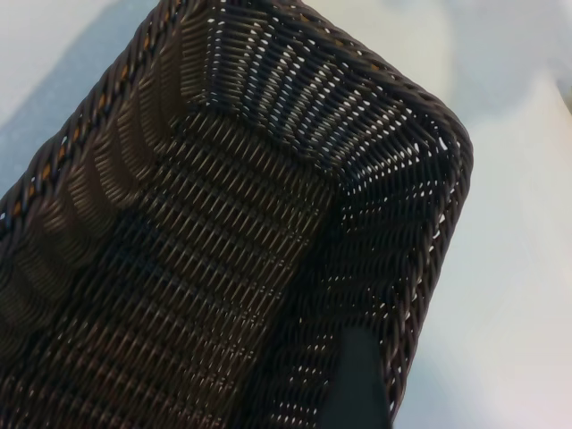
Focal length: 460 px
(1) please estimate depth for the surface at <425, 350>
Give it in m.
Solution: 0.32
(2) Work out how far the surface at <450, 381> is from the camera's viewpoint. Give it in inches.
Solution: 13
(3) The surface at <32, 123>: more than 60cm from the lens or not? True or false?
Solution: False
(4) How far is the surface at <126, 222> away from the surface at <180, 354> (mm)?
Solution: 81
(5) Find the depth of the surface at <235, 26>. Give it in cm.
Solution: 25
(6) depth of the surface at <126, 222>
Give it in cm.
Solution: 27
